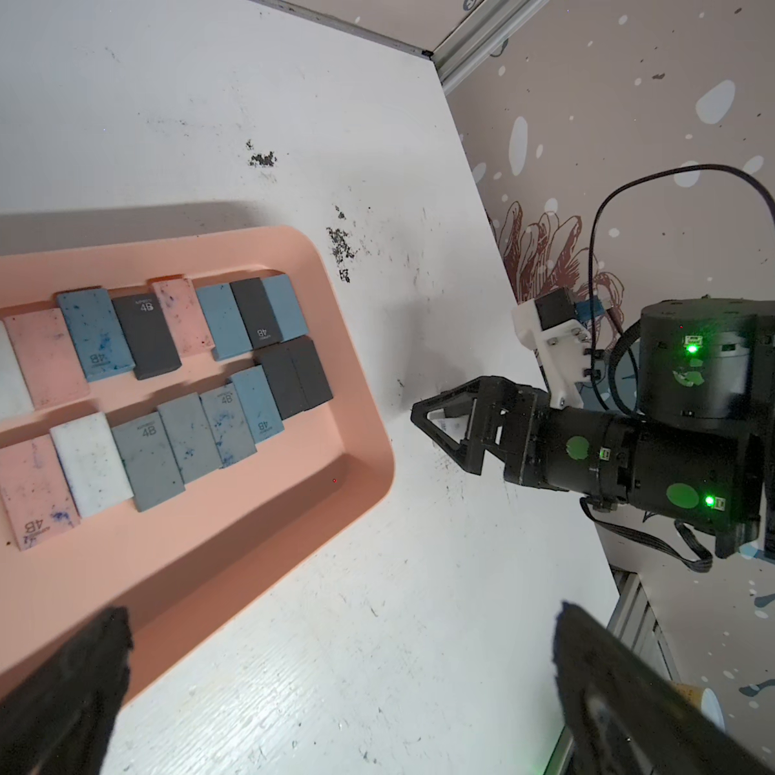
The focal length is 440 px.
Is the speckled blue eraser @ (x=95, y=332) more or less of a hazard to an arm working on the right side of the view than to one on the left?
less
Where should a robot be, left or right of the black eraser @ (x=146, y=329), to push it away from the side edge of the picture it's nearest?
left
